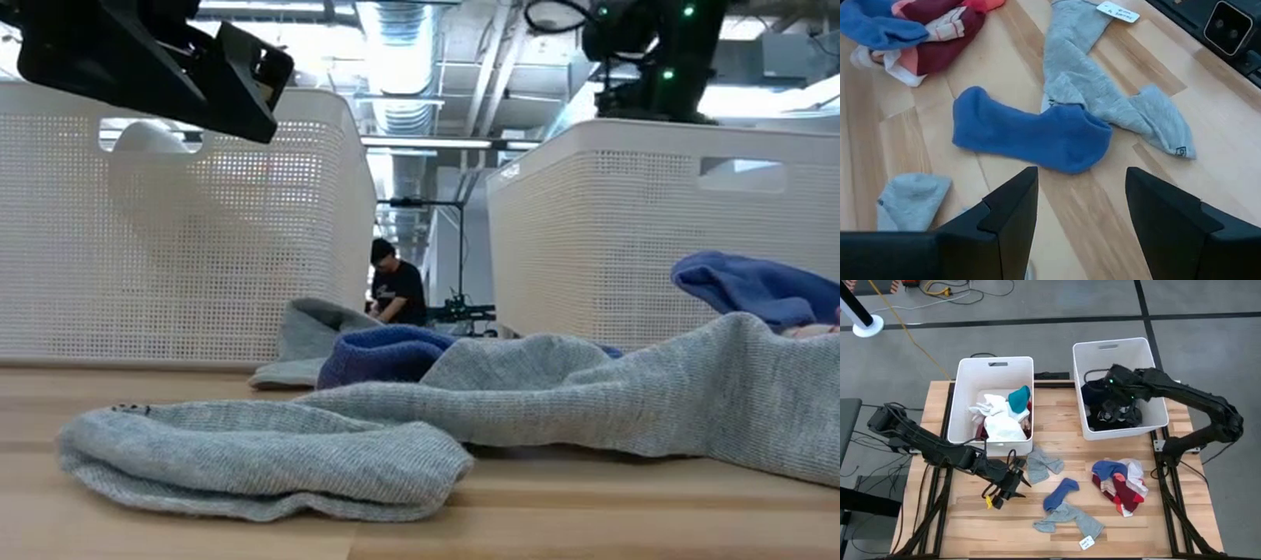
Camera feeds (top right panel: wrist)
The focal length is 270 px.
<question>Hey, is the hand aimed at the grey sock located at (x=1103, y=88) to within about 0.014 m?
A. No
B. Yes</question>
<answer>A</answer>
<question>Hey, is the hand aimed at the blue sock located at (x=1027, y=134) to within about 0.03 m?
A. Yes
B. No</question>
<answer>B</answer>
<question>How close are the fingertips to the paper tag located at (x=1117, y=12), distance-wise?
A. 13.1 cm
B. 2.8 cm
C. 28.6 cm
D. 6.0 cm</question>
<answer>C</answer>
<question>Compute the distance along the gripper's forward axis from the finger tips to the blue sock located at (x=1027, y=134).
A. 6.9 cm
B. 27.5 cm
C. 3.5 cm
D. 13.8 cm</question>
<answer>D</answer>
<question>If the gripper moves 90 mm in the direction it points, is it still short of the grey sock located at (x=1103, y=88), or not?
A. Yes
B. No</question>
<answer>A</answer>
